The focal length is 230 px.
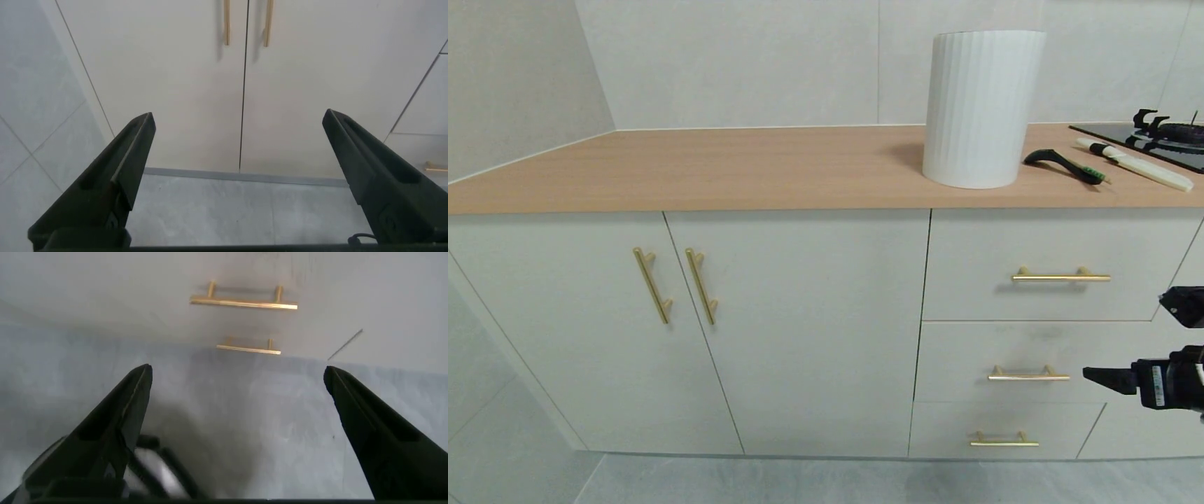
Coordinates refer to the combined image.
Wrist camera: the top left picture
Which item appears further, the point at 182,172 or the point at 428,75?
the point at 182,172

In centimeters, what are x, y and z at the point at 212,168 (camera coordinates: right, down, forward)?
(-3.4, 12.7, 76.5)

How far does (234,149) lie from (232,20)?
14.68 inches

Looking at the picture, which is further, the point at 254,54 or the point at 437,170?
the point at 437,170

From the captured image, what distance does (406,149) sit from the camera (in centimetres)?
65.6

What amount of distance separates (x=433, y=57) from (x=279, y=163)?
457 mm

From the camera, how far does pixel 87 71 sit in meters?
0.566

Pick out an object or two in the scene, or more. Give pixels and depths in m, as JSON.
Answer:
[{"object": "cupboard doors", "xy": [175, 70], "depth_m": 0.545}]

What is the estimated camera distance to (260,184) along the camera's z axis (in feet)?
2.823

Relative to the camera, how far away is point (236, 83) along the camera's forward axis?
55.4 cm

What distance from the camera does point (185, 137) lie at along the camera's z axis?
0.682 metres

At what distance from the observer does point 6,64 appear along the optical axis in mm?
416

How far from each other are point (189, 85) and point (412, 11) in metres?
0.490

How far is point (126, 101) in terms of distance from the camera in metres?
0.616

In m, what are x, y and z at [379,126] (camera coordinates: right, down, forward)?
(0.430, -0.011, 0.608)

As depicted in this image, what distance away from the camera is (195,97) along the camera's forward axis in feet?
1.932

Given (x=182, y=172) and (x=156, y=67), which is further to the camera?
(x=182, y=172)

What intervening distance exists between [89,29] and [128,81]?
14.2 cm
